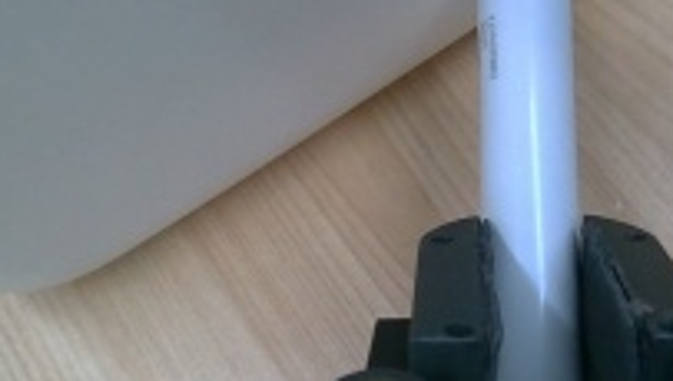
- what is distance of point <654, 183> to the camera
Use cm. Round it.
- 14 centimeters
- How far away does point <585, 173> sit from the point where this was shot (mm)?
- 145 millimeters
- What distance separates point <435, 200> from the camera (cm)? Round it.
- 15 centimeters
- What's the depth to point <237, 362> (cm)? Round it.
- 15 centimeters
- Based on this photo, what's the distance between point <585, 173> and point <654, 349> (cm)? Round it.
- 8 centimeters
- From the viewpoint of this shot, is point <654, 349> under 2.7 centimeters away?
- nope
